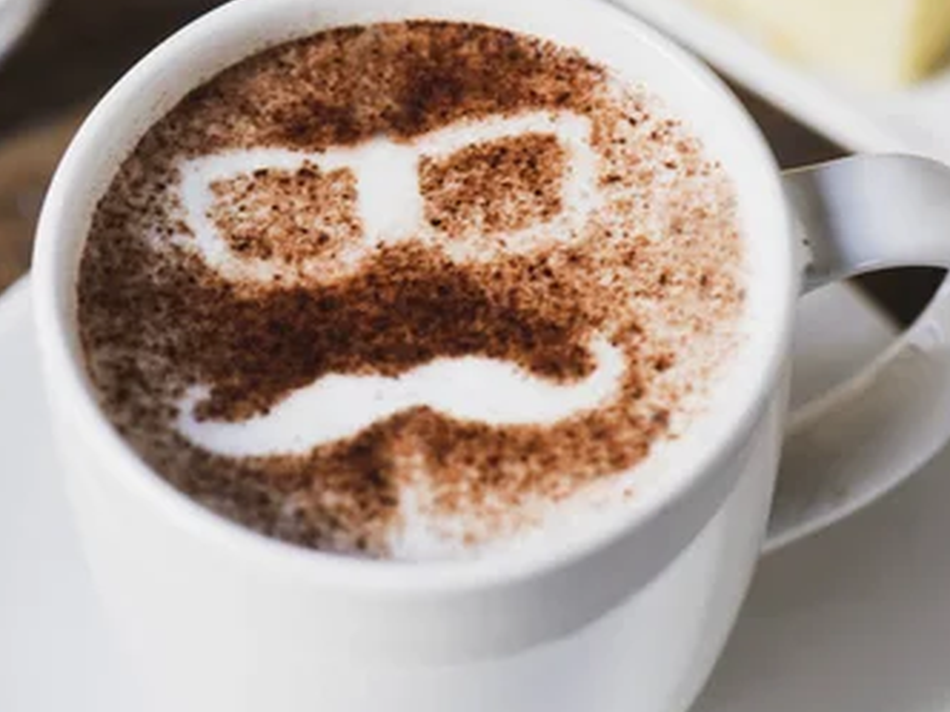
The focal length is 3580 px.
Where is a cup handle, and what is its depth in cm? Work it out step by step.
Position in the image: (914, 361)
Edges: (851, 513), (931, 161)
Size in the image = sqrt((931 - 851)**2 + (513 - 161)**2) = 361 px
Physical size ~ 4.3 cm
Distance from the camera = focal length * physical size / size in the image = 3580 * 4.3 / 361 = 42.6 cm
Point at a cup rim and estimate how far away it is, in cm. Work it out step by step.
Position in the image: (256, 35)
Edges: (50, 195), (788, 333)
Size in the image = sqrt((788 - 50)**2 + (333 - 195)**2) = 751 px
Physical size ~ 8.4 cm
Distance from the camera = focal length * physical size / size in the image = 3580 * 8.4 / 751 = 40.0 cm
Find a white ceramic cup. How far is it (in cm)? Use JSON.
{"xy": [542, 616], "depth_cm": 38.2}
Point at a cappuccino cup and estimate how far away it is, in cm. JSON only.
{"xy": [567, 556], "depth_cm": 37.7}
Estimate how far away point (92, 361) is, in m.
0.395
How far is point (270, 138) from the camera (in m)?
0.417
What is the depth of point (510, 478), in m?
0.389
